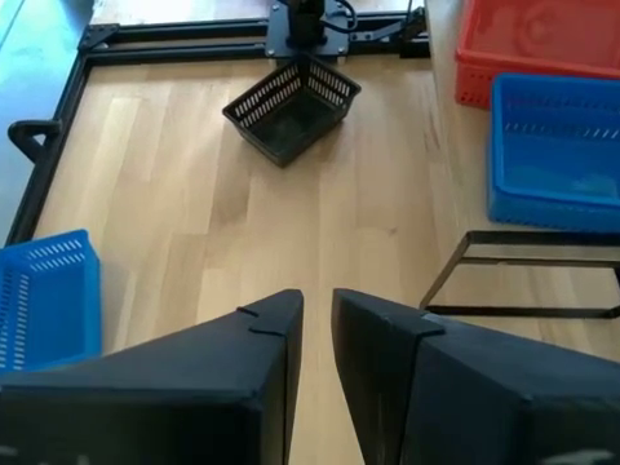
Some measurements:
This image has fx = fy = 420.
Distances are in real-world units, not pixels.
Prompt: how far is it the spot at pixel x=382, y=340 to the spot at pixel x=336, y=382
Reply in plain English.
Response: Around 15.8 inches.

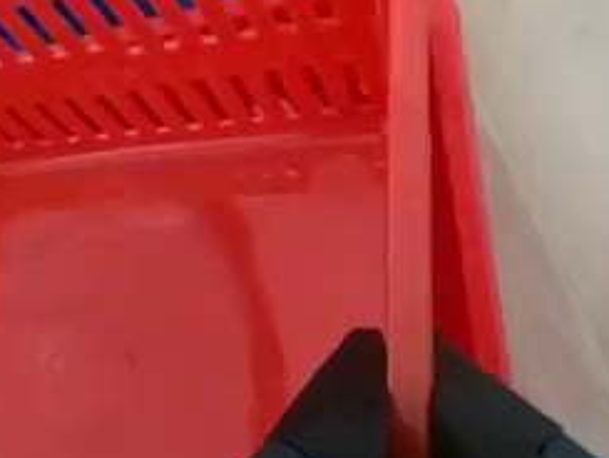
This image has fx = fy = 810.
Prompt: how far is it the spot at pixel x=518, y=406 to the spot at pixel x=311, y=334
Reply in plain English.
Response: Around 3.7 inches.

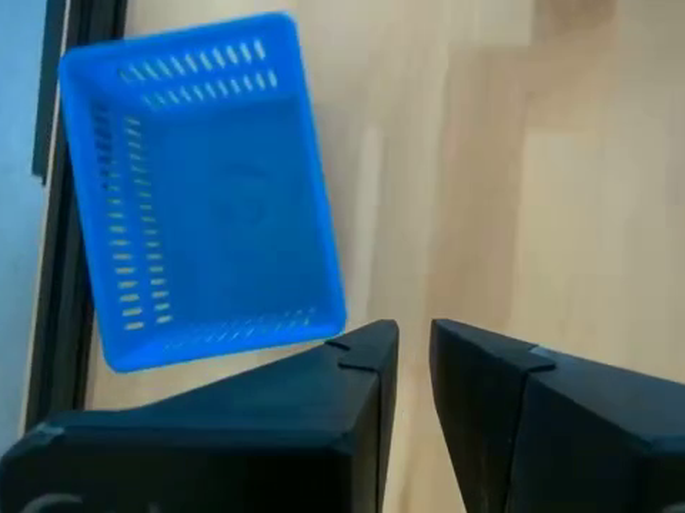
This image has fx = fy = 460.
Prompt: how far is it the spot at pixel x=247, y=197 to the spot at pixel x=544, y=143
Reply in plain English.
Response: Around 7.4 inches.

